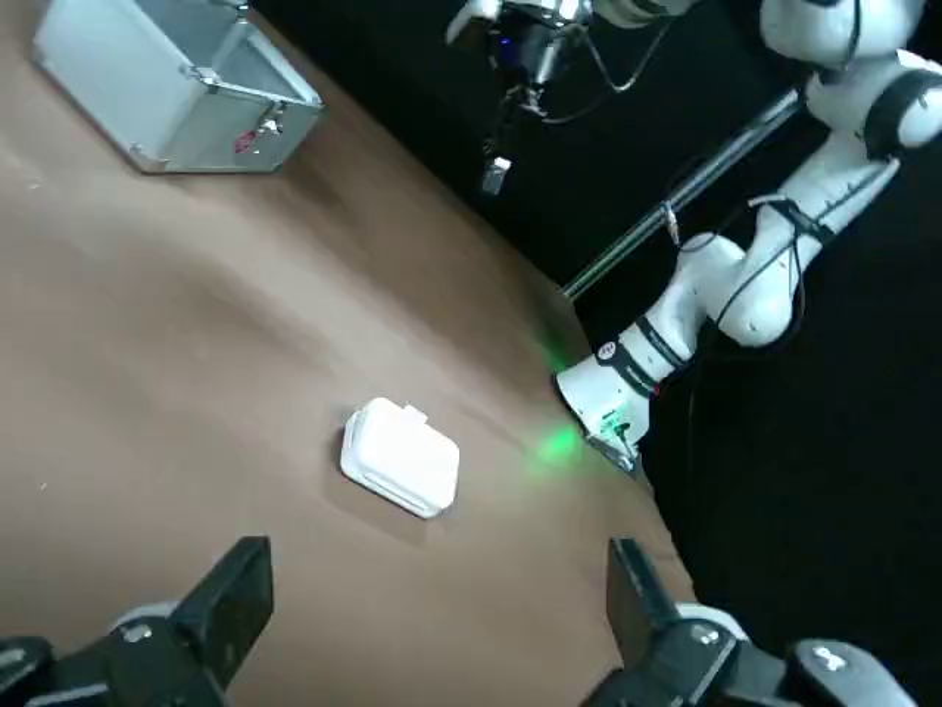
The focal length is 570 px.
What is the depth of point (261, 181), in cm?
74.1
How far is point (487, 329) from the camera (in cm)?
100.5
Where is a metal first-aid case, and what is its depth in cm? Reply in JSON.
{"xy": [181, 80], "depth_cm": 53.0}
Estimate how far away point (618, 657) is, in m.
0.628
